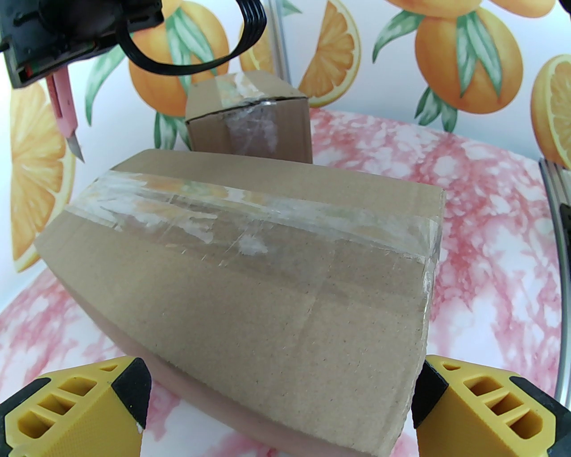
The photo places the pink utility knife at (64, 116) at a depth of 14cm.
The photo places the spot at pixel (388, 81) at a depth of 63cm.
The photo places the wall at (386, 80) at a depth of 64cm.
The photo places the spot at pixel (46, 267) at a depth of 41cm.
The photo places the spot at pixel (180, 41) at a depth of 51cm.
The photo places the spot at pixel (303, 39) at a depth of 69cm.
